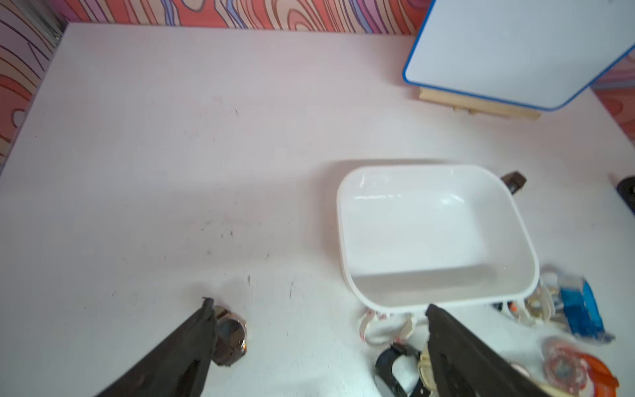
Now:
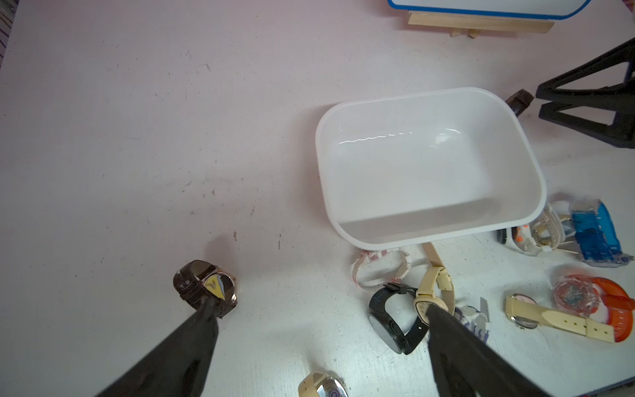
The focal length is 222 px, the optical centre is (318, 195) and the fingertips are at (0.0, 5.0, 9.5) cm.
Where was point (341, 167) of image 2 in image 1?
[356, 221]
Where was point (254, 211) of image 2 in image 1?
[269, 256]
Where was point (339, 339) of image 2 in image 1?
[342, 396]
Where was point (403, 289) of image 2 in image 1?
[409, 352]
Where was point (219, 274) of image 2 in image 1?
[231, 319]
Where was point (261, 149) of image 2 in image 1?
[280, 195]
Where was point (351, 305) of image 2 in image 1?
[355, 361]
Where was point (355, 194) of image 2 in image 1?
[366, 249]
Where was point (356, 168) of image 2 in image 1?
[368, 223]
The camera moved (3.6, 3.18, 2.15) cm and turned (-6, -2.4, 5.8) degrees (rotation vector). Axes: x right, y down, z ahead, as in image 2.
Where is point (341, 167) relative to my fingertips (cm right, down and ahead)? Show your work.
Same point in image 1: (356, 221)
Lens distortion: small, but non-square pixels can throw off triangulation
Estimated depth ≈ 30.6 cm
Right of the camera ≈ 3.2 cm
Down from the camera ≈ -3.5 cm
Offset = (right, down, depth) - fingertips = (3.2, -3.5, 30.6) - (0.0, 5.0, 9.5) = (3.2, -8.5, 21.1) cm
Between the fingers? no
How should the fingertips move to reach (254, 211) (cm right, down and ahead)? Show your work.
Same point in image 1: (269, 256)
Lens distortion: small
Corrected for the turn = (269, 256) rotated by (6, 2.4, -5.8) degrees = (285, 235)
Disparity in x = 285 - 254 = 31 px
Pixels from centre = 285 - 318 = -33 px
Depth = (focal length · move right - pixels from centre · move ahead) / disparity = (222 · 3.6 - (-33) · 2.15) / 31 = (799.2 - (-70.95)) / 31 = 870.15 / 31 = 28.1 cm
Right of the camera = (x - centre x) · depth / focal length = (254 - 318) · 28.1 / 222 = -8.1 cm
Down from the camera = (y - centre y) · depth / focal length = (211 - 195) · 28.1 / 222 = 2.0 cm
Offset = (right, down, depth) - fingertips = (-8.1, 2.0, 28.1) - (0.0, 5.0, 9.5) = (-8.1, -3.0, 18.6) cm
Between the fingers? no
